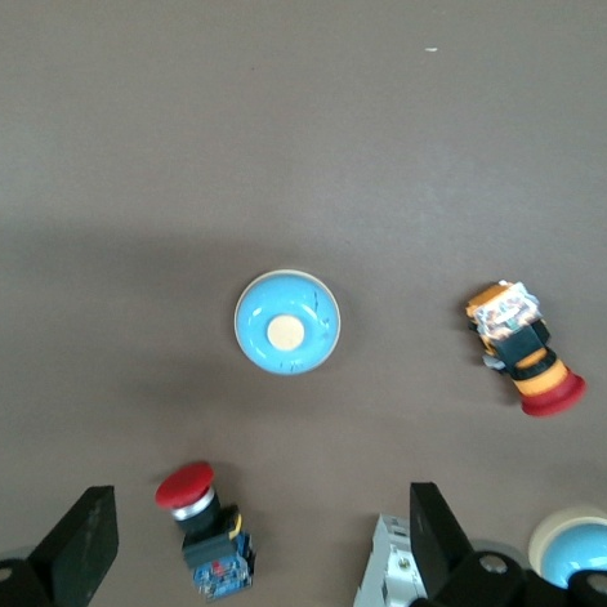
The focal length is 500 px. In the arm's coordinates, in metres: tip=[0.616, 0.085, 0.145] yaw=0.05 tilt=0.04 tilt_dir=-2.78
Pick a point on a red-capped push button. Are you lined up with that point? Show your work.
Red-capped push button: pixel (187, 483)
Where the gripper would land: (286, 374)
Offset right in the image ≈ -0.061 m
Offset up in the image ≈ -0.064 m
Image right, in the arm's axes = (cos(yaw), sin(yaw)) = (cos(0.05), sin(0.05)) = (0.999, 0.050)
Image up, in the arm's axes = (-sin(yaw), cos(yaw)) = (-0.050, 0.999)
Move = offset right * image right + offset up * image up = -0.061 * (0.999, 0.050) + (-0.064) * (-0.050, 0.999) = (-0.058, -0.067) m
Goal = tip + move = (0.616, 0.085) + (-0.058, -0.067) = (0.558, 0.018) m
Distance to move = sqrt((-0.058)^2 + (-0.067)^2) = 0.089 m
Lined up (within 0.02 m)? 0.089 >= 0.02, so no
